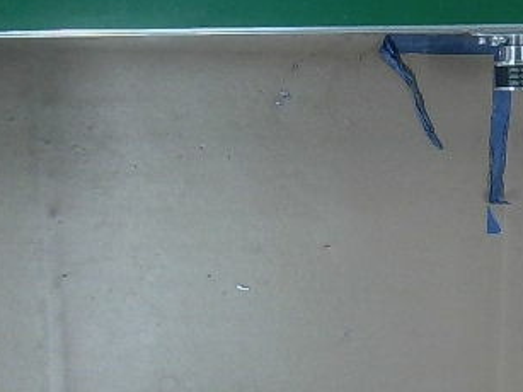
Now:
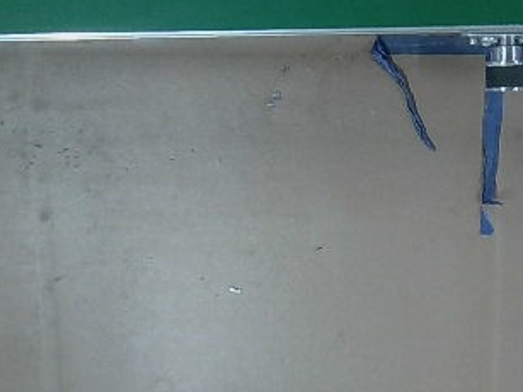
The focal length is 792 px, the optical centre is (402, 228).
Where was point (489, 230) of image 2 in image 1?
[496, 230]
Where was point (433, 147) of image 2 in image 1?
[441, 146]
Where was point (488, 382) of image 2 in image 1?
[493, 381]
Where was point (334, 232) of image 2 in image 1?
[341, 231]
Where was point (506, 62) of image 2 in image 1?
[515, 61]
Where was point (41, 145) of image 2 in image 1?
[50, 142]
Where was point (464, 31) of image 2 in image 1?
[473, 30]
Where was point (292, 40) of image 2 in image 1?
[301, 38]
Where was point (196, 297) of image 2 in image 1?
[203, 294]
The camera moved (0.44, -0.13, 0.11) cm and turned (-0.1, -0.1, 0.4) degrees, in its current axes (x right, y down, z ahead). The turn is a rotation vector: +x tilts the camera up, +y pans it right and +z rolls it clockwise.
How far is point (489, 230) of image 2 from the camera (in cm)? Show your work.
Same point in image 1: (496, 230)
Lens distortion: small
Without the rotation = (496, 230) rotated by (0.1, 0.1, -0.4) degrees = (497, 228)
Shift in x = 497 − 489 = 8 px, too small to triangulate
Estimated depth ≈ 43.8 cm
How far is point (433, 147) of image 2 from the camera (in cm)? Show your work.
Same point in image 1: (441, 146)
Lens distortion: small
Without the rotation = (441, 146) rotated by (0.1, 0.1, -0.4) degrees = (442, 144)
Shift in x = 442 − 433 = 9 px, too small to triangulate
Estimated depth ≈ 43.0 cm
